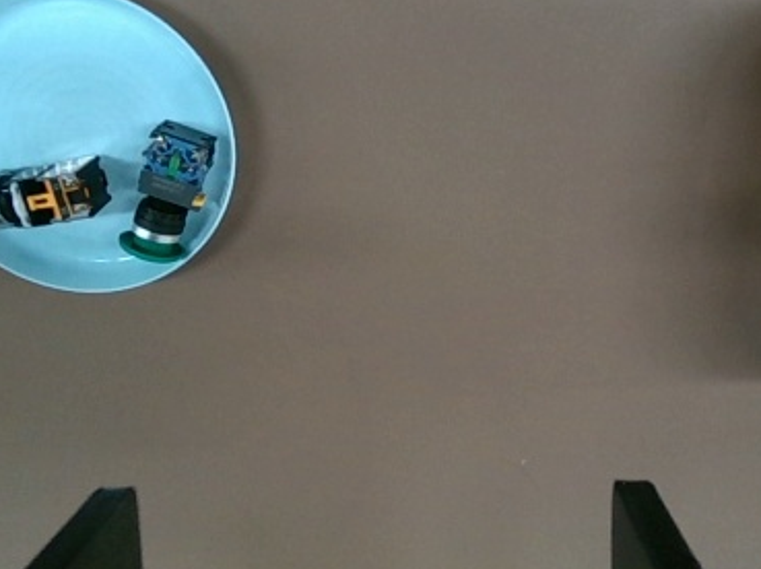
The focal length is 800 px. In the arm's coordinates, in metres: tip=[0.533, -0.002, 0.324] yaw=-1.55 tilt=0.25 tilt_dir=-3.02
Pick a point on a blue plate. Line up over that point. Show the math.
Blue plate: at (46, 73)
Spot straight below the gripper: (398, 115)
Error right in the image ≈ -0.204 m
Error up in the image ≈ 0.031 m
Image right, in the arm's axes = (cos(yaw), sin(yaw)) = (cos(-1.55), sin(-1.55)) = (0.021, -1.000)
Image up, in the arm's axes = (-sin(yaw), cos(yaw)) = (1.000, 0.021)
Move = error right × image right + error up × image up = -0.204 × (0.021, -1.000) + 0.031 × (1.000, 0.021) = (0.027, 0.205) m
New position = tip + move = (0.533, -0.002) + (0.027, 0.205) = (0.560, 0.203) m
Length of the move = √(0.027² + 0.205²) = 0.207 m
Lined up to begin with (within 0.02 m)? 0.207 ≥ 0.02, so no
